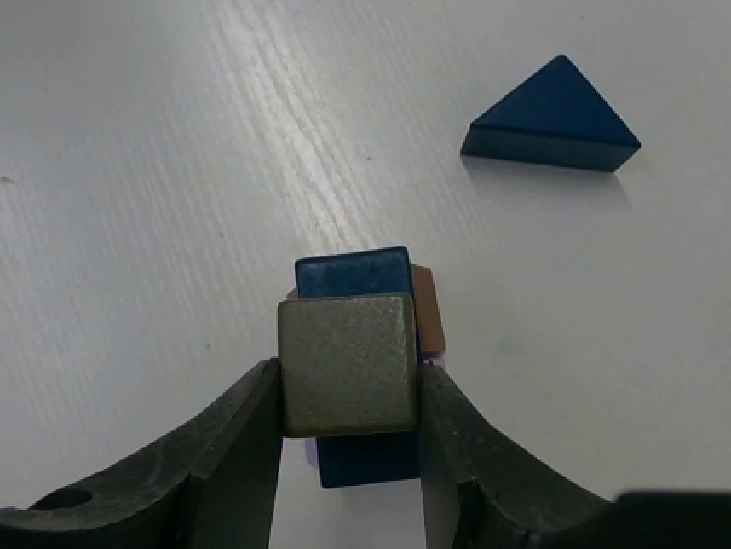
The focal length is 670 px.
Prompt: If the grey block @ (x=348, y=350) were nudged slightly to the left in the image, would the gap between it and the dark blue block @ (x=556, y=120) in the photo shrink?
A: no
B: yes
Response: A

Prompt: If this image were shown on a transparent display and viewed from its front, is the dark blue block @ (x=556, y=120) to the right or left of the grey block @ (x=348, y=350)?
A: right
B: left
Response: A

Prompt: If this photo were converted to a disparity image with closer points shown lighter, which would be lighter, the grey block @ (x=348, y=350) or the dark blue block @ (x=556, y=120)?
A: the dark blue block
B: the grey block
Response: B

